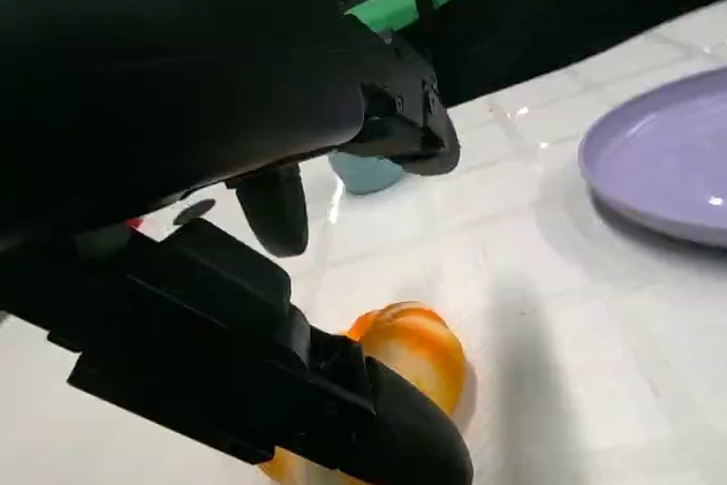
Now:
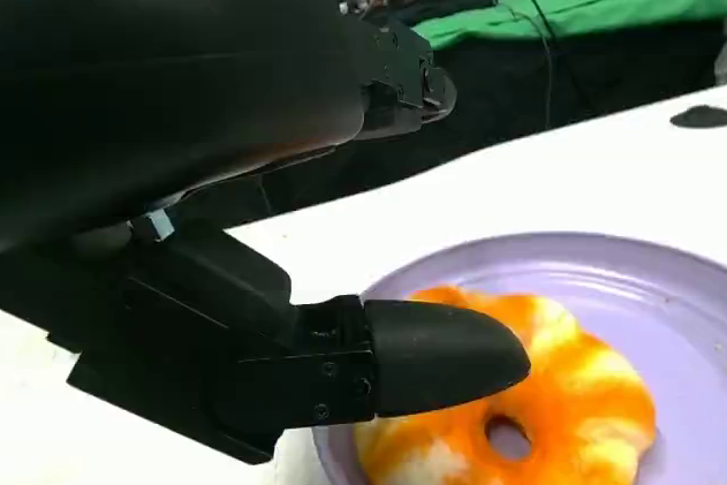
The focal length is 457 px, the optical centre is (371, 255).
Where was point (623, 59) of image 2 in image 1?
out of view
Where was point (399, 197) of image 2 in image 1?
[600, 66]
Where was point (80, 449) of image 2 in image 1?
[397, 238]
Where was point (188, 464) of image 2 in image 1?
[487, 236]
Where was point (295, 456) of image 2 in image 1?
[572, 224]
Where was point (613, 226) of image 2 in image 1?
out of view
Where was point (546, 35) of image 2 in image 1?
out of view
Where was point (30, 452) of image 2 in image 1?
[360, 242]
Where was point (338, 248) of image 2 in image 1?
[552, 109]
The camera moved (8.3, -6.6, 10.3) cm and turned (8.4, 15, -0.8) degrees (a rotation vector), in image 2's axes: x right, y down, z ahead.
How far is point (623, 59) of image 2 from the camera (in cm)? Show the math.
In image 1: out of view, so can't triangulate
Depth: about 65.3 cm
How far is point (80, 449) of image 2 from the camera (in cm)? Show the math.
In image 1: (397, 238)
Lens distortion: small
Corrected for the turn = (397, 238) rotated by (-8.4, -15, 0.8) degrees = (275, 305)
Shift in x = 275 - 80 = 195 px
Pixels from centre = 275 - 371 = -96 px
Depth = (focal length * move right - pixels from centre * move ahead) / shift = (457 * 8.3 - (-96) * 10.3) / 195 = (3793.1 - (-988.8)) / 195 = 4781.9 / 195 = 24.5 cm
